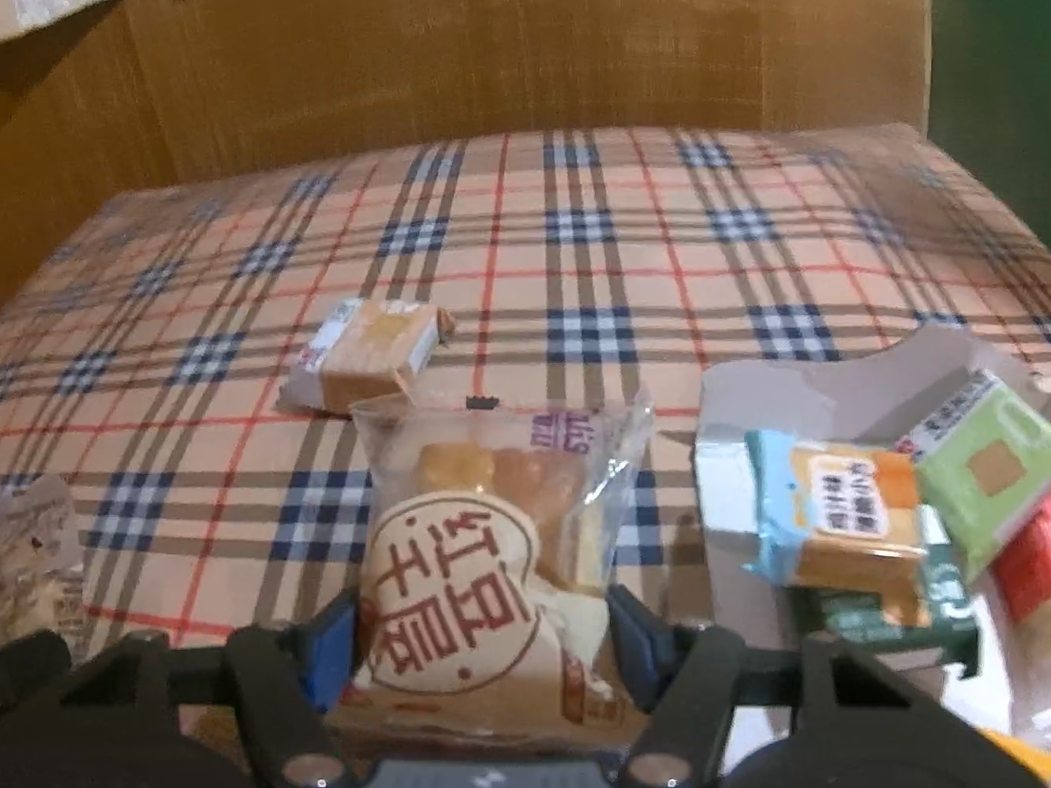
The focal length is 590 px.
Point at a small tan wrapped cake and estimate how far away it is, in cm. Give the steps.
Pixel: (369, 356)
Endpoints: (321, 412), (406, 302)
Span in the image = sqrt((406 - 321)^2 + (412 - 302)^2) = 139 px
True span ≈ 6.0 cm
Depth = focal length * true span / span in the image = 590 * 6.0 / 139 = 25.5 cm
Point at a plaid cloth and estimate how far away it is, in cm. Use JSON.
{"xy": [570, 262], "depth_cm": 29.9}
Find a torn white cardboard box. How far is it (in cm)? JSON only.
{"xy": [846, 379], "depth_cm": 18.9}
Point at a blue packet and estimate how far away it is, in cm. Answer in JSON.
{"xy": [846, 514], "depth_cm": 13.9}
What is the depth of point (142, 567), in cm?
20.5
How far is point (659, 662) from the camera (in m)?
0.093
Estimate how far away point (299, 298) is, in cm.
30.7
